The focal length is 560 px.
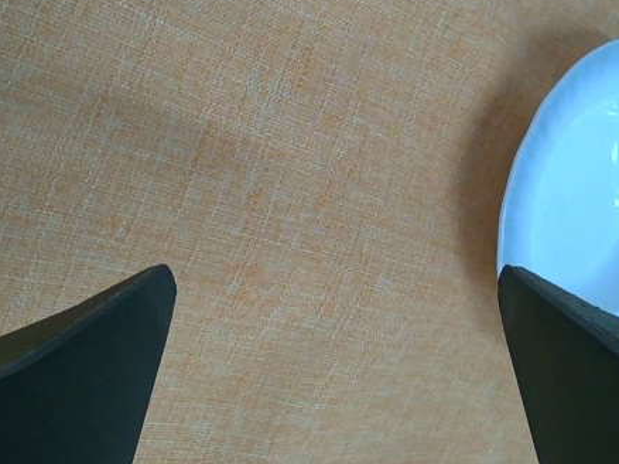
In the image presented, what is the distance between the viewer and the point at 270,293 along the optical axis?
0.869 ft

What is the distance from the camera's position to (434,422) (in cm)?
33.8

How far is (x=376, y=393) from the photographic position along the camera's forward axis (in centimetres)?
31.1

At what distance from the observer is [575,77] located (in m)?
0.284

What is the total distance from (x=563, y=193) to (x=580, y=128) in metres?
0.041

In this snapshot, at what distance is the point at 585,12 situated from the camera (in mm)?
319

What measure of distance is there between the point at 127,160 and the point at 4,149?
0.042m

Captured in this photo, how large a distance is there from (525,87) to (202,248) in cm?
20.3

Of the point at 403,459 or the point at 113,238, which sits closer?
the point at 113,238

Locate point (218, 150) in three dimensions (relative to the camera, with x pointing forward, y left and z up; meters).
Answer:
(0.237, 0.038, 0.035)

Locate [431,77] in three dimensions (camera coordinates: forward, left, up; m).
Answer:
(0.278, -0.063, 0.079)

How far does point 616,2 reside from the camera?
1.080 feet

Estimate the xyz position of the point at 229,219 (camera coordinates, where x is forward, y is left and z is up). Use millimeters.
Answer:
(247, 35, 5)

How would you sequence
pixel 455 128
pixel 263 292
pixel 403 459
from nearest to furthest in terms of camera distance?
pixel 263 292
pixel 455 128
pixel 403 459

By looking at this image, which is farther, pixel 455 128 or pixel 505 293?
pixel 455 128

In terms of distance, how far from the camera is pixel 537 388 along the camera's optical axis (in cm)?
12.1

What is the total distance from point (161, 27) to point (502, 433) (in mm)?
326

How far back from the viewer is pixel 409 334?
311 millimetres

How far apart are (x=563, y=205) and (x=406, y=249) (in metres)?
0.117

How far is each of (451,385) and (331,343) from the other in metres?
0.097

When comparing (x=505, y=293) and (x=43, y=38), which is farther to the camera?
(x=43, y=38)

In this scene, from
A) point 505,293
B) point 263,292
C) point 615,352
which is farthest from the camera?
point 263,292

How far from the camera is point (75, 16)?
20.2 centimetres
